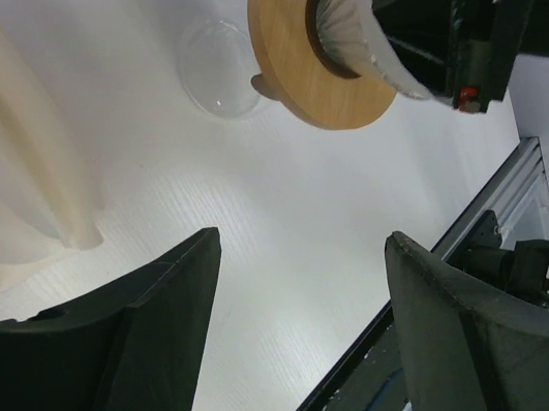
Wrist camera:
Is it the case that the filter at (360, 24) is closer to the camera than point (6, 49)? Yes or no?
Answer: Yes.
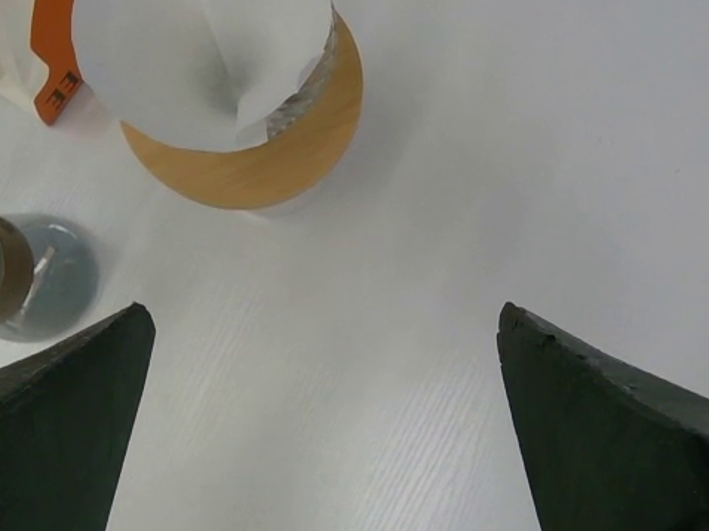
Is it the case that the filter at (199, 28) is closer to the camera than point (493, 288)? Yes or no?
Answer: Yes.
